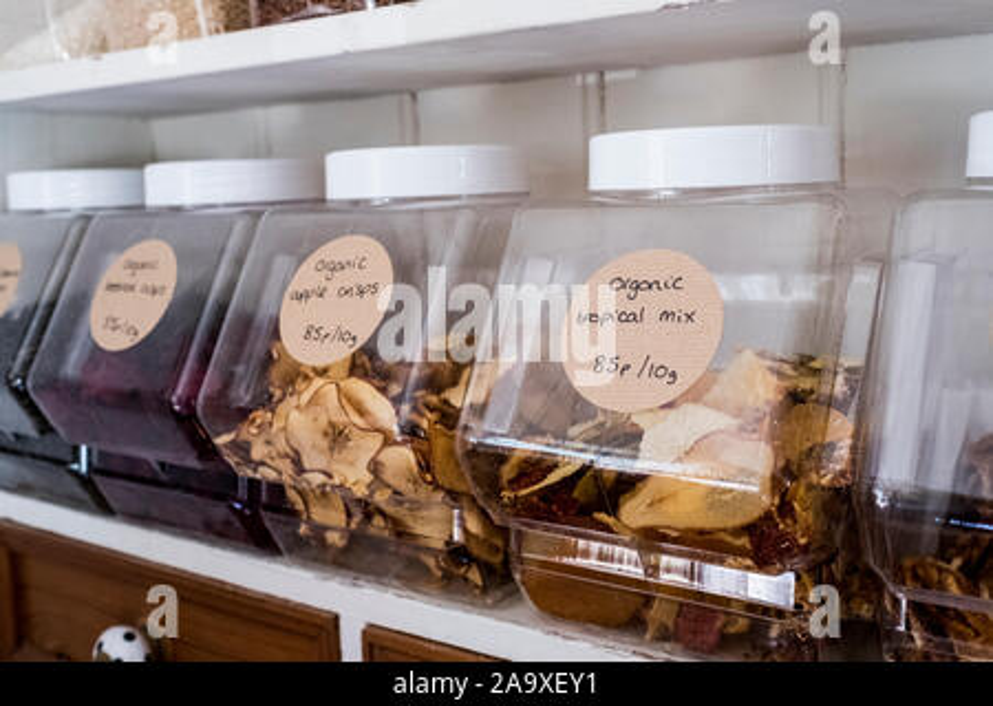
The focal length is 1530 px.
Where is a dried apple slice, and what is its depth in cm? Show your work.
Pixel: (707, 488)
Endpoints: (621, 519), (773, 464)
Apparent size = √((773 - 621)² + (519 - 464)²) = 162 px
Actual size ≈ 6.5 cm
Distance from the camera = focal length × actual size / apparent size = 1530 × 6.5 / 162 = 61.4 cm
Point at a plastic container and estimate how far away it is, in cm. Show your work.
Pixel: (680, 387)
Endpoints: (649, 647), (720, 131)
Apparent size = √((720 - 649)² + (647 - 131)²) = 521 px
Actual size ≈ 22.4 cm
Distance from the camera = focal length × actual size / apparent size = 1530 × 22.4 / 521 = 65.8 cm
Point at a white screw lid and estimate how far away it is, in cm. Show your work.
Pixel: (713, 157)
Endpoints: (590, 162), (837, 153)
Apparent size = √((837 - 590)² + (162 - 153)²) = 247 px
Actual size ≈ 10.9 cm
Distance from the camera = focal length × actual size / apparent size = 1530 × 10.9 / 247 = 67.5 cm
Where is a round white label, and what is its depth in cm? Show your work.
Pixel: (643, 329)
Endpoints: (581, 393), (705, 268)
Apparent size = √((705 - 581)² + (393 - 268)²) = 176 px
Actual size ≈ 7.6 cm
Distance from the camera = focal length × actual size / apparent size = 1530 × 7.6 / 176 = 66.1 cm
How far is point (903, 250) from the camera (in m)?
0.643
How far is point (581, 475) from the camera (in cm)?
65.2
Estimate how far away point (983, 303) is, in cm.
61.1
